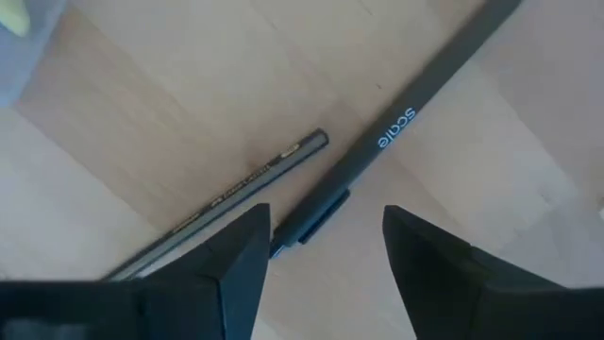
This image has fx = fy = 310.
From the viewpoint of this photo, the black pen located at (397, 114) is 12 centimetres away.
Relative to the camera, point (184, 192) sits at a depth of 13 centimetres.
From the black pen located at (397, 114) to point (119, 73) it is 11 centimetres.
